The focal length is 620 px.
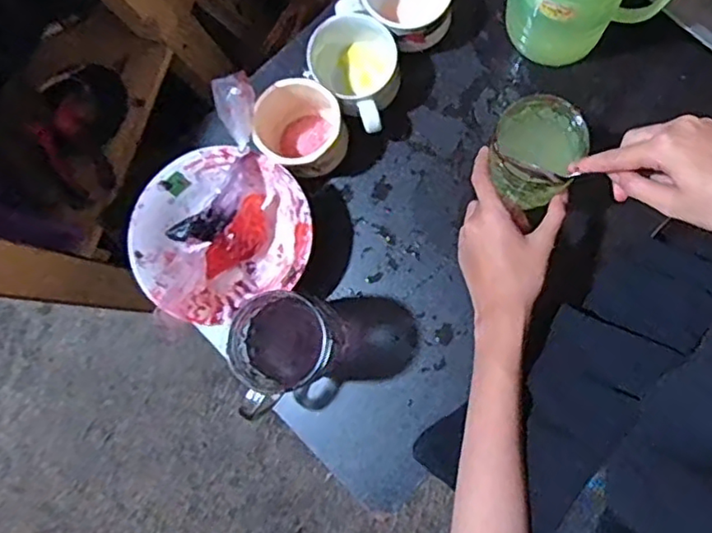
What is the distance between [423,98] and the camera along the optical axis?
1.988ft

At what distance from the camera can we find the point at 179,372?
1373mm

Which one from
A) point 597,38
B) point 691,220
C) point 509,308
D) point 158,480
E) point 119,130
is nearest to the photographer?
point 691,220

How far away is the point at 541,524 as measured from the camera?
38.0 cm

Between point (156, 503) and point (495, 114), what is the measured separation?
1097mm

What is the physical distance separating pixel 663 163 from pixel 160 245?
1.412ft

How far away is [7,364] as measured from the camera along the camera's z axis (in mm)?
1420

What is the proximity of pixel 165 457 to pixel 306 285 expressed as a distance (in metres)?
0.901

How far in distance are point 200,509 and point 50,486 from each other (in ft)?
1.010

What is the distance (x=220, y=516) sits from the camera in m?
1.305

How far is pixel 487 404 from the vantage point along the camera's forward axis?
1.386 ft

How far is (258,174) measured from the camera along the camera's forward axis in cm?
58.1

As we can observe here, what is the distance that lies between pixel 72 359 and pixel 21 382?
114 mm

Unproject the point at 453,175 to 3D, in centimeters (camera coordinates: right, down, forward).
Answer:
(9.6, -9.0, 59.2)

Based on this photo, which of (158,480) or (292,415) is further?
(158,480)

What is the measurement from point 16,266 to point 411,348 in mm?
350

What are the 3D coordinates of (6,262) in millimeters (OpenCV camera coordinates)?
(-291, -6, 575)

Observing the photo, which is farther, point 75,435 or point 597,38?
point 75,435

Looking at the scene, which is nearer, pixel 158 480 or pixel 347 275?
pixel 347 275

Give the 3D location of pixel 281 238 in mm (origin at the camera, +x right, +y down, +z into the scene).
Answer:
(-68, -28, 598)

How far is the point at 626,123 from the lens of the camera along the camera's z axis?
0.581m

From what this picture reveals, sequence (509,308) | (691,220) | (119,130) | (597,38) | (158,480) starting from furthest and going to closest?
(158,480) > (119,130) > (597,38) > (509,308) > (691,220)

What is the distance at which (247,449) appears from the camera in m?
1.325
